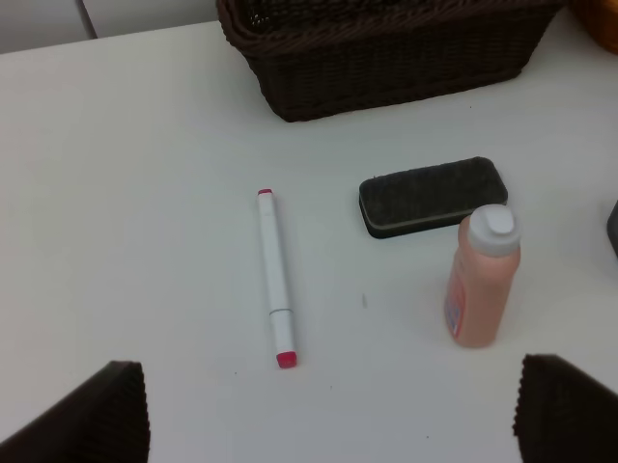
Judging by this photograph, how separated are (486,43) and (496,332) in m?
0.256

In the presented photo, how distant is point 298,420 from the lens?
14.52 inches

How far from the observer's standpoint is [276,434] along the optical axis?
1.196ft

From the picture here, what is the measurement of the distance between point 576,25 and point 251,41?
35.3cm

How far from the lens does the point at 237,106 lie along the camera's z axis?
554 millimetres

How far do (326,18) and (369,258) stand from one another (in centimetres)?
27.2

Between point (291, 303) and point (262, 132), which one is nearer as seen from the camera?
point (291, 303)

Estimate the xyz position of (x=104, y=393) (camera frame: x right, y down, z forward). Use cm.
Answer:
(-3.7, 2.8, 10.3)

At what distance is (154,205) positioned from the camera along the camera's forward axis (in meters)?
0.485

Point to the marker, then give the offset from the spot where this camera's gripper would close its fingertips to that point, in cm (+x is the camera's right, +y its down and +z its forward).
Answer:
[272, 280], offset (-3.3, 0.2, 29.2)

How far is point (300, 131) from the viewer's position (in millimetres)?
530

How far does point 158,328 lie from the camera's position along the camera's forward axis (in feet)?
1.363

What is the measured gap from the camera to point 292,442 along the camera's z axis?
0.361m

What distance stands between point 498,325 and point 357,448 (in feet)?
0.384

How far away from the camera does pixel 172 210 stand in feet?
1.580

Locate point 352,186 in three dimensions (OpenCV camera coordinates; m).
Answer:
(0.032, -0.040, 0.486)

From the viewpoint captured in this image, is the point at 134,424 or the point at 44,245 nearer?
the point at 134,424

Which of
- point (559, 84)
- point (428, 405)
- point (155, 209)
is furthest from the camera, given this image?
point (559, 84)
